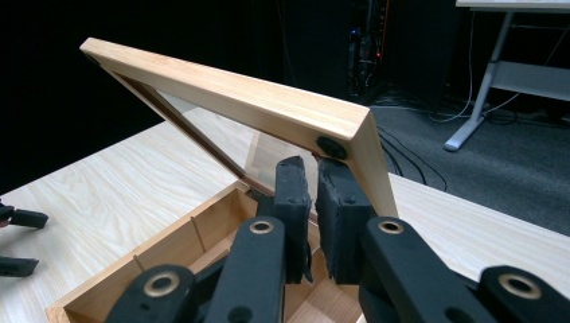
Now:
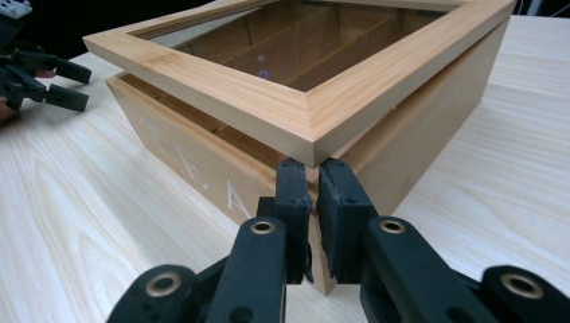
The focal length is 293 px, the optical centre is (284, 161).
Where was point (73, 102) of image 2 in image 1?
[19, 272]
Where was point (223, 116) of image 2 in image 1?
out of view
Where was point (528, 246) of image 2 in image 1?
out of view
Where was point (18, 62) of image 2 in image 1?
out of view
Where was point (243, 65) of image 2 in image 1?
hidden
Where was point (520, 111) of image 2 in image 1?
out of view
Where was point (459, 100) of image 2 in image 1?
out of view
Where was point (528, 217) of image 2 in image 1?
out of view
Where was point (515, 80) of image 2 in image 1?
hidden
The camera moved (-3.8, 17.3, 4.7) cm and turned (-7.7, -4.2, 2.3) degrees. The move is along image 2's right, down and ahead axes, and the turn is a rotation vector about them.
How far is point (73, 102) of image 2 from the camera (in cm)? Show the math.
In image 1: (19, 272)
Lens distortion: small
Without the rotation = (19, 272) rotated by (7.7, 4.2, -2.3) degrees = (69, 233)
Shift in y = 233 - 102 = 131 px
Pixels from centre = 233 - 161 = 72 px
Depth = (focal length * move down - pixels from centre * move ahead) / shift = (293 * 17.3 - 72 * 4.7) / 131 = (5068.9 - 338.4) / 131 = 4730.5 / 131 = 36.1 cm
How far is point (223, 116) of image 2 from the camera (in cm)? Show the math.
In image 1: out of view, so can't triangulate
Depth: about 12.7 cm
